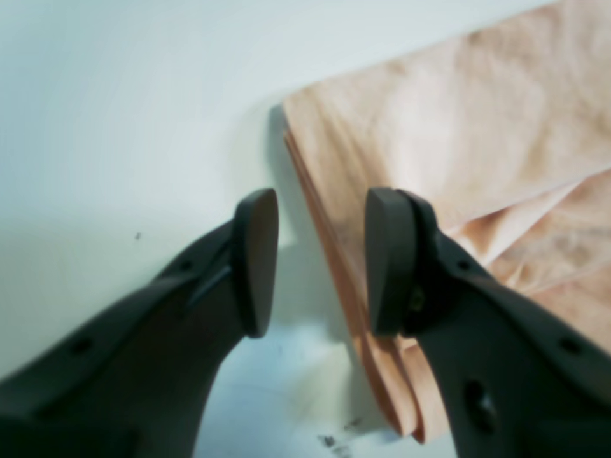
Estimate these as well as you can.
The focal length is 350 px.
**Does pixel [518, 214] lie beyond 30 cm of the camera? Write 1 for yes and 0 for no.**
0

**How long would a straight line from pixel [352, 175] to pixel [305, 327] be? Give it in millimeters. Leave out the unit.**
70

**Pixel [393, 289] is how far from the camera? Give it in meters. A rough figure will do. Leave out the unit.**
0.09

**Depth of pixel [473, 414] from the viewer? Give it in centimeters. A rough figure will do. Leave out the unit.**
7

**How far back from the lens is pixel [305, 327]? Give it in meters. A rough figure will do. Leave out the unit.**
0.15

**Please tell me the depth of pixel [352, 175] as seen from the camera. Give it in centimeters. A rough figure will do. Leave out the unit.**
14

